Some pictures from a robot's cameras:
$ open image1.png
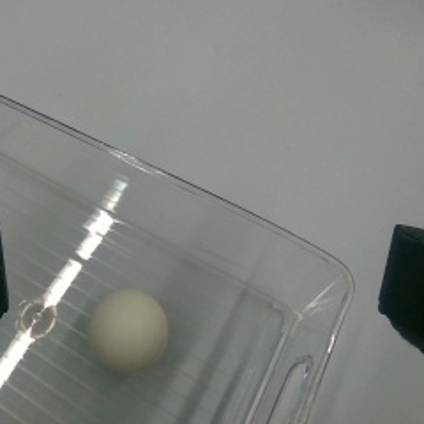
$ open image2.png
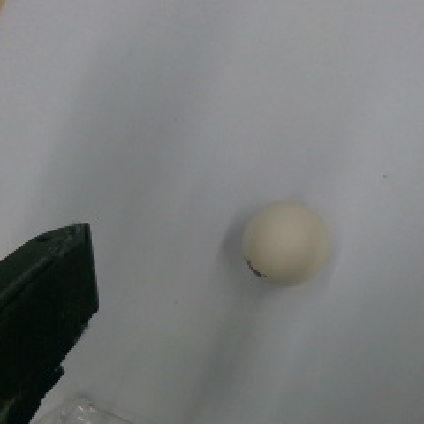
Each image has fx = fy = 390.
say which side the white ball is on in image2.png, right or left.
Right
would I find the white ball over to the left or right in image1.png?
Left
